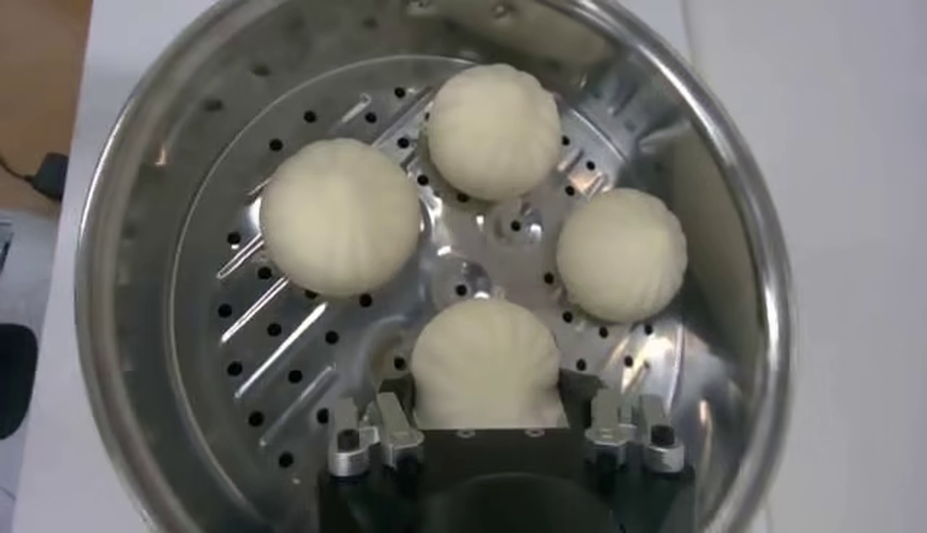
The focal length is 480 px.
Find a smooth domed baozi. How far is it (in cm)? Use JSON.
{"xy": [339, 199], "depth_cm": 20.1}
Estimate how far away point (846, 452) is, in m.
0.386
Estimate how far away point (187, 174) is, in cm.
21.9
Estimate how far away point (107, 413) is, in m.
0.145
